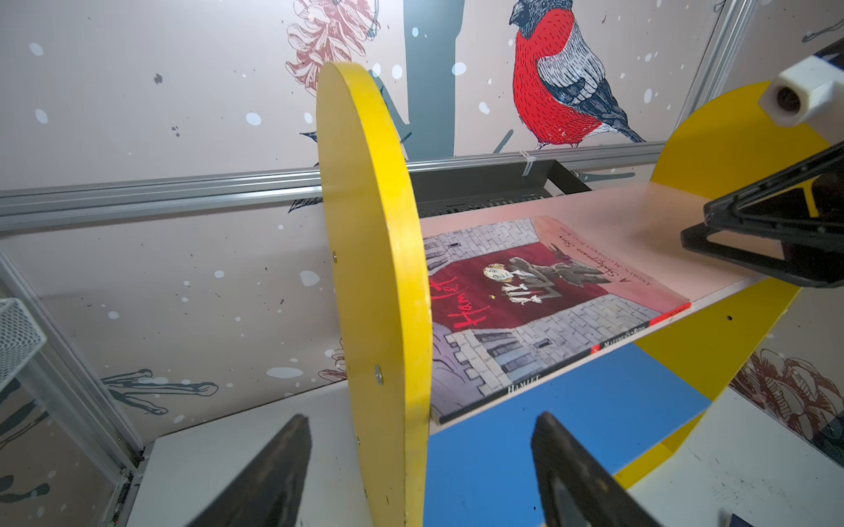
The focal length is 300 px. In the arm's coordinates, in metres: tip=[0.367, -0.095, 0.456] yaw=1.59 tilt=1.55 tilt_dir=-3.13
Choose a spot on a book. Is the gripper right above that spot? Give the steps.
Book: at (534, 299)
Where the gripper would land: (417, 481)
Error right in the image ≈ 0.078 m
Error up in the image ≈ 0.101 m
Image right, in the arm's axes = (cos(yaw), sin(yaw)) = (cos(1.59), sin(1.59)) = (-0.019, 1.000)
Image up, in the arm's axes = (-sin(yaw), cos(yaw)) = (-1.000, -0.019)
Move = error right × image right + error up × image up = 0.078 × (-0.019, 1.000) + 0.101 × (-1.000, -0.019) = (-0.102, 0.076) m
Goal = tip + move = (0.367, -0.095) + (-0.102, 0.076) = (0.265, -0.019) m
Length of the move = √((-0.102)² + 0.076²) = 0.127 m
Lined up (within 0.02 m)? 0.127 ≥ 0.02, so no
